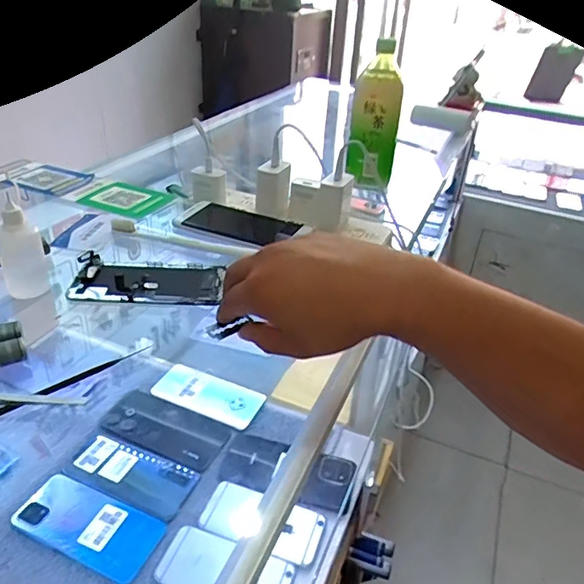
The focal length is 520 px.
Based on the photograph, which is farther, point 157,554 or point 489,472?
point 489,472

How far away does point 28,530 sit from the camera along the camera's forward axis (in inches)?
21.92

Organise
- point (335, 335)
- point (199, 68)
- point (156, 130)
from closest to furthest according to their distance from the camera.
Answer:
point (335, 335) → point (156, 130) → point (199, 68)

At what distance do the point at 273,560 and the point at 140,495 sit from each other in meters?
0.172

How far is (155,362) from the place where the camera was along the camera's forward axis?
2.587 feet

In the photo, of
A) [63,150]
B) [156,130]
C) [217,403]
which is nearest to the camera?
[217,403]

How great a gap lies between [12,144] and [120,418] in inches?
56.16

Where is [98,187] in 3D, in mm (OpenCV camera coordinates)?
(-251, -135, 673)

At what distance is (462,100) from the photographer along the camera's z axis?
1192mm

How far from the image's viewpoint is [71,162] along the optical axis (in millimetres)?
1866

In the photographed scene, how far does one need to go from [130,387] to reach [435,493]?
872mm

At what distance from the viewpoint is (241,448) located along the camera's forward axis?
67.0 cm

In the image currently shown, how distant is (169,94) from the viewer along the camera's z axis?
217.2 cm

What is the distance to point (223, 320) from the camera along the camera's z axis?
426mm

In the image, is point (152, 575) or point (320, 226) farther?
point (320, 226)

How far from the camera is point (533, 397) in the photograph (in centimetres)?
36.8

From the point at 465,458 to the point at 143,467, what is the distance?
85.5cm

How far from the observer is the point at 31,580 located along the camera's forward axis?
20.43 inches

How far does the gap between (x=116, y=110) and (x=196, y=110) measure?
56.5 centimetres

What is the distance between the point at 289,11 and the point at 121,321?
1.769 m

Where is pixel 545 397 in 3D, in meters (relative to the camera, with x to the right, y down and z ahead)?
(0.178, 0.074, 0.364)

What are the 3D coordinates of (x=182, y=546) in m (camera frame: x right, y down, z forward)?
(-0.116, 0.271, 0.553)

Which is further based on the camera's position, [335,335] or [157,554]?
[157,554]
